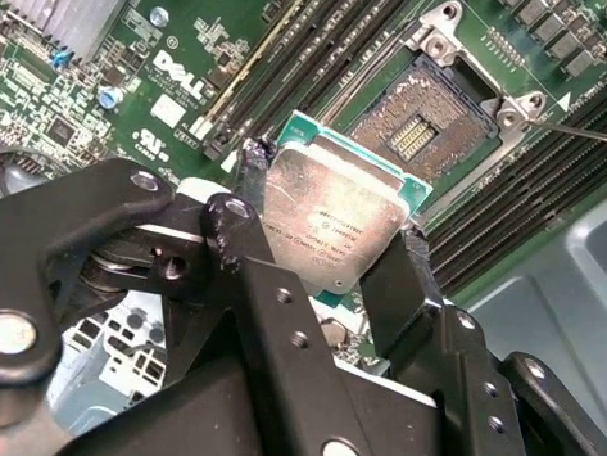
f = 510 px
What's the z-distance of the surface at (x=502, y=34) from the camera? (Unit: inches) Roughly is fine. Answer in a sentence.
The camera is separated from the surface at (x=502, y=34) by 9 in.

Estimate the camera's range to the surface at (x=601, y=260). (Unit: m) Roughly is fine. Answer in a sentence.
Seen from the camera, the surface at (x=601, y=260) lies at a depth of 0.24 m.

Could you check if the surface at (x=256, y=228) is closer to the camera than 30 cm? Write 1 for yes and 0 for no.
1

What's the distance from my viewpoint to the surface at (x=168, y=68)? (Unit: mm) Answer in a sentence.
From the lens, the surface at (x=168, y=68) is about 233 mm away.

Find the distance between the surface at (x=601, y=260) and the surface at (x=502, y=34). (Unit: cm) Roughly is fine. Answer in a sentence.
Between the surface at (x=601, y=260) and the surface at (x=502, y=34), the distance is 11 cm.

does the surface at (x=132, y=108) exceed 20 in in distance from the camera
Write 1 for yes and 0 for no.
0

